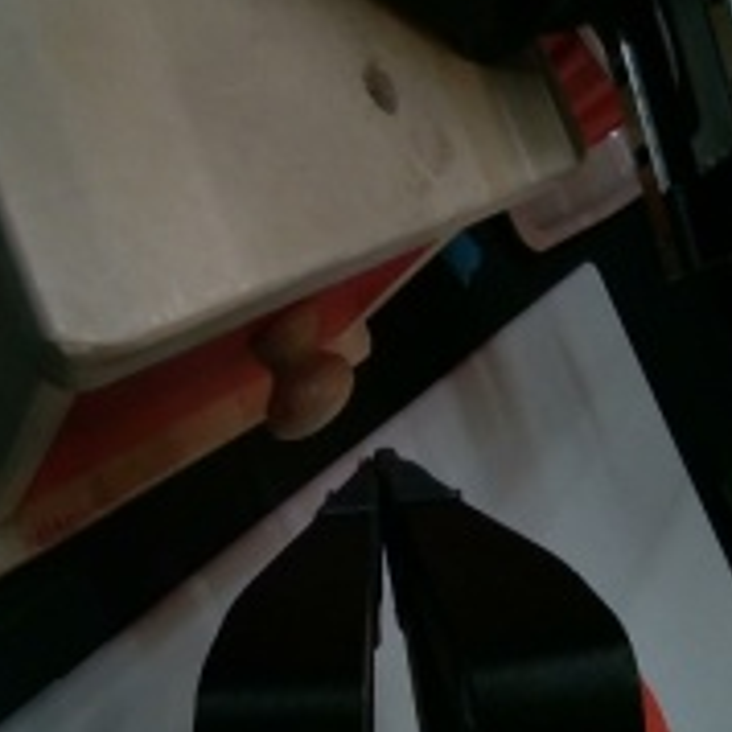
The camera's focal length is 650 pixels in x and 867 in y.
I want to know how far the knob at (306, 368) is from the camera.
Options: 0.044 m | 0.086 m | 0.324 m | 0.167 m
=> 0.167 m
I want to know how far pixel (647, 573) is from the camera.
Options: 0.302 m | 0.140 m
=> 0.302 m
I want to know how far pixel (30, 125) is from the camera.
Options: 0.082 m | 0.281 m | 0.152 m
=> 0.082 m
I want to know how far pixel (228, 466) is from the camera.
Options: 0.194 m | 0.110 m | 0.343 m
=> 0.194 m
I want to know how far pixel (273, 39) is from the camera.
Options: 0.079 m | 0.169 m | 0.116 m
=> 0.116 m
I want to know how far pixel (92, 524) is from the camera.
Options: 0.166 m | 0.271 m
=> 0.166 m
